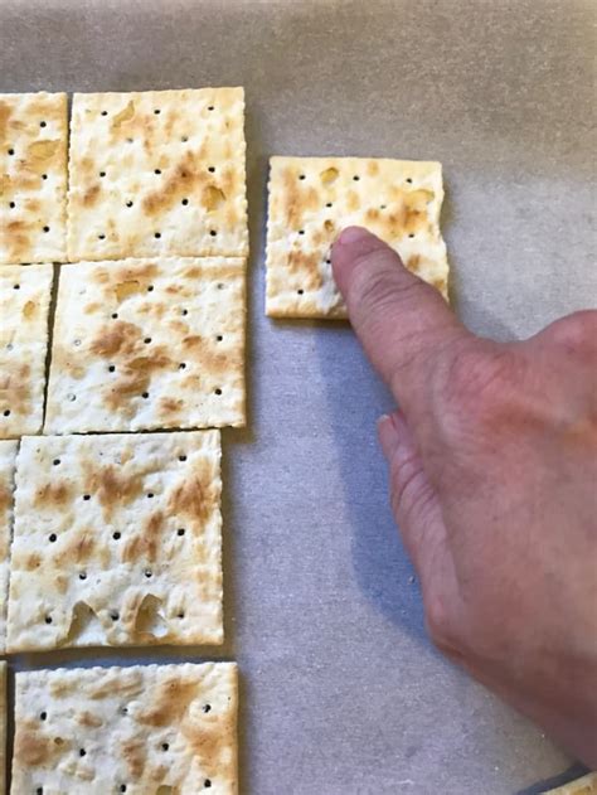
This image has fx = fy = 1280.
does the square cracker at (117, 542) exceed 63 cm in distance from the camera
No
What's the length of the vector from the surface at (433, 27) to the square cracker at (117, 542)? Tell me briefly.
About 16.4 cm apart.
Looking at this photo, what's the depth of the surface at (275, 447)? Tell me briefly.
Roughly 31.3 cm from the viewpoint.
Camera-to-surface at (51, 585) range? Tell me briefly.
Estimated at 29.9 cm.
distance from camera to the surface at (433, 27)? Tell me briefly.
The camera is 34.9 cm from the surface at (433, 27).
